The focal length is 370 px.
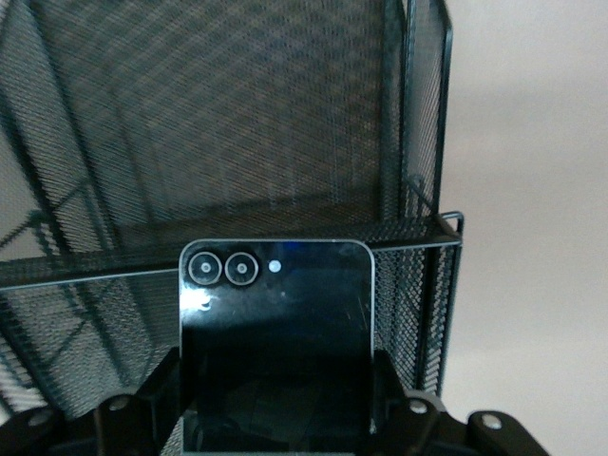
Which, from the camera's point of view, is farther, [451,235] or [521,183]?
[521,183]

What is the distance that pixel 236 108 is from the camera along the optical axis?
28.0 centimetres

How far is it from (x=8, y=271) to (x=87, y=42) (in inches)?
6.72

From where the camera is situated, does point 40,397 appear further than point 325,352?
Yes

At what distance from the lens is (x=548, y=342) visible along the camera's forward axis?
41.9 centimetres

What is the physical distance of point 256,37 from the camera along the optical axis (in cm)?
25.8

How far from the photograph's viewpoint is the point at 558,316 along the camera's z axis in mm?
402

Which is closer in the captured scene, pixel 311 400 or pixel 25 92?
pixel 311 400

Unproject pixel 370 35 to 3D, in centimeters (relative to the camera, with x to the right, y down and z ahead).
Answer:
(4.6, -13.9, 26.2)

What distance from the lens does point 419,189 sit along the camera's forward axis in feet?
0.701

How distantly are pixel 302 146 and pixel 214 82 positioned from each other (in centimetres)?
8.2

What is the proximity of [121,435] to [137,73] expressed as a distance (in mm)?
249

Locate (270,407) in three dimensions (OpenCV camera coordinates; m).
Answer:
(-0.014, 0.071, 0.147)

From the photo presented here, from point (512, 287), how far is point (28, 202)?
1.513 feet

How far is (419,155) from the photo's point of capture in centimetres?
20.6

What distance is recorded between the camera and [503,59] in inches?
10.95

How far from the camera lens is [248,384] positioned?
0.481 feet

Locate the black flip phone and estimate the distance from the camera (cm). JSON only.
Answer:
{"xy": [276, 343], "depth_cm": 14.6}
